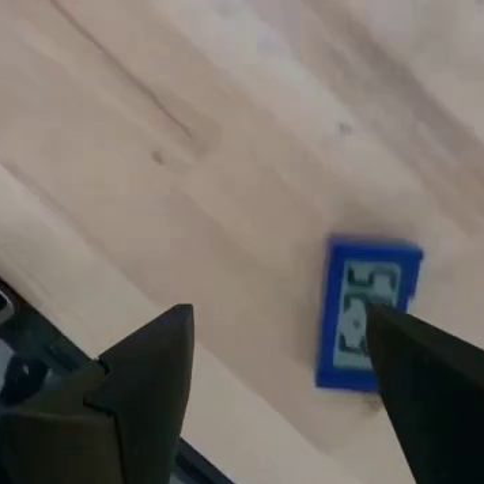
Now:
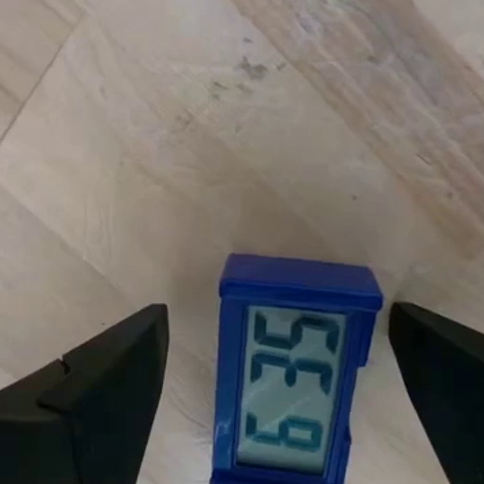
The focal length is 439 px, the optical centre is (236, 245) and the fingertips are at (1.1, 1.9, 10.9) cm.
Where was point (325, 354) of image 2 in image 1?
[388, 291]
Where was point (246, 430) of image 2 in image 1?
[339, 344]
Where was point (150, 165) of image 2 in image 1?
[285, 180]
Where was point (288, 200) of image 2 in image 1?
[365, 200]
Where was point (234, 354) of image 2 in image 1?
[335, 291]
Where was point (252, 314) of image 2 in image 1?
[345, 267]
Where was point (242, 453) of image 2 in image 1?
[336, 361]
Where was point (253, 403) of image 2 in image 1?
[344, 326]
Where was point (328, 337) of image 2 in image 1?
[390, 280]
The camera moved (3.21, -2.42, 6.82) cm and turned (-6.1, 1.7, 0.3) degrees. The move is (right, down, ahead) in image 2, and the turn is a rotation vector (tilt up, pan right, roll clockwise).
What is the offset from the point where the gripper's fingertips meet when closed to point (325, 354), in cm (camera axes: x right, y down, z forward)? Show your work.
In image 1: (388, 291)
Lens distortion: small
Without the rotation = (388, 291) rotated by (6.1, -1.7, -0.3) degrees = (373, 243)
Shift in y = 243 - 354 = -111 px
Pixels from centre = 243 - 245 = -2 px
Depth = (focal length * move down - pixels from centre * move ahead) / shift = (439 * (-2.42) - (-2) * 6.82) / (-111) = (-1062.38 - (-13.64)) / (-111) = -1048.74 / (-111) = 9.4 cm
Right of the camera = (x - centre x) * depth / focal length = (325 - 236) * 9.4 / 439 = 1.9 cm
Down from the camera = (y - centre y) * depth / focal length = (354 - 245) * 9.4 / 439 = 2.3 cm
From the fingertips = (right, down, depth) - fingertips = (1.9, 2.3, 9.4) - (1.1, 1.9, 10.9) = (0.8, 0.4, -1.5) cm
Between the fingers? yes
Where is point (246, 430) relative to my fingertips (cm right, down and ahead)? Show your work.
In image 1: (339, 344)
Lens distortion: small
Without the rotation = (339, 344) rotated by (6.1, -1.7, -0.3) degrees = (324, 295)
Shift in y = 295 - 430 = -135 px
Pixels from centre = 295 - 245 = 50 px
Depth = (focal length * move down - pixels from centre * move ahead) / shift = (439 * (-2.42) - 50 * 6.82) / (-135) = (-1062.38 - 341) / (-135) = -1403.38 / (-135) = 10.4 cm
Right of the camera = (x - centre x) * depth / focal length = (246 - 236) * 10.4 / 439 = 0.2 cm
Down from the camera = (y - centre y) * depth / focal length = (430 - 245) * 10.4 / 439 = 4.4 cm
From the fingertips = (right, down, depth) - fingertips = (0.2, 4.4, 10.4) - (1.1, 1.9, 10.9) = (-0.9, 2.5, -0.5) cm
Between the fingers? no
